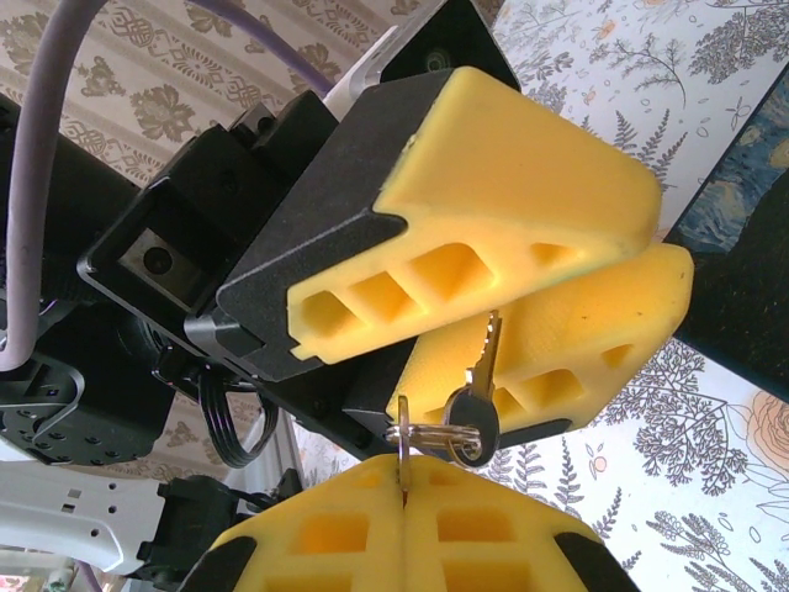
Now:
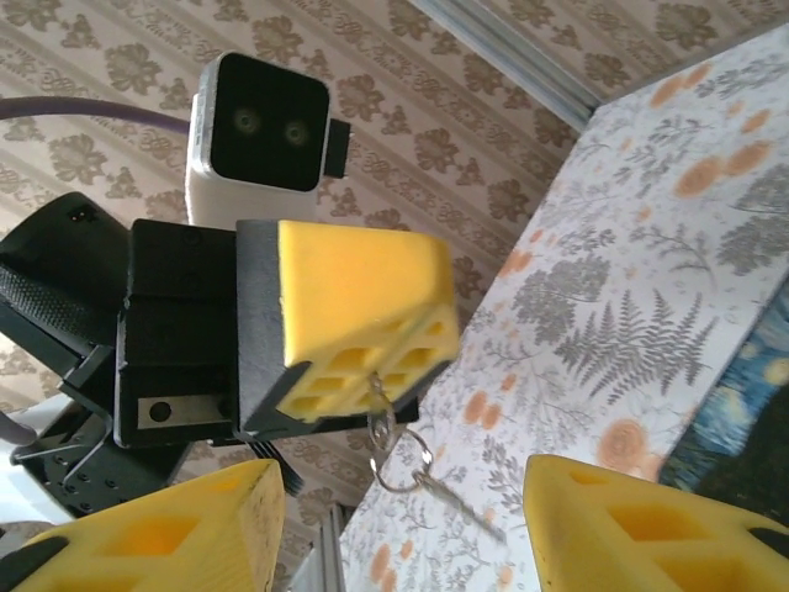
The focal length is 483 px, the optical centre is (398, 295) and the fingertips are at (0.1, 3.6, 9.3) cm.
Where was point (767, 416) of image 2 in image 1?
[770, 204]
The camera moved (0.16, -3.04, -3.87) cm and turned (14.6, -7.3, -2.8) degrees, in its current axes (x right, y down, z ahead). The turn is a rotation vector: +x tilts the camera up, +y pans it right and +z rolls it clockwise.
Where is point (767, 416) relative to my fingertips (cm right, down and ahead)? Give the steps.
In image 1: (770, 204)
Lens distortion: small
Without the rotation = (770, 204) rotated by (-14.6, 7.3, 2.8) degrees = (876, 347)
Disparity in x = 876 - 767 = 109 px
Pixels from centre = 876 - 398 = 478 px
Depth = (focal length * move right - pixels from centre * move ahead) / disparity = (483 * 0.16 - 478 * (-3.87)) / 109 = (77.28 - (-1849.86)) / 109 = 1927.14 / 109 = 17.7 cm
Right of the camera ~ 13.7 cm
Down from the camera ~ 4.5 cm
Offset = (right, down, depth) - fingertips = (13.7, 4.5, 17.7) - (0.1, 3.6, 9.3) = (13.6, 0.9, 8.4) cm
Between the fingers? no
